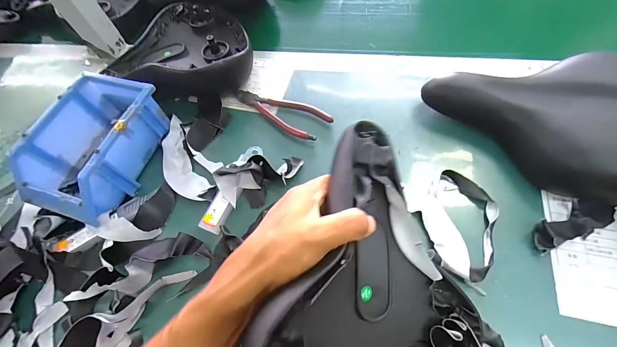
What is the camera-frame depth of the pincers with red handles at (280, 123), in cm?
41.8
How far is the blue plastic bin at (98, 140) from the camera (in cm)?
37.1
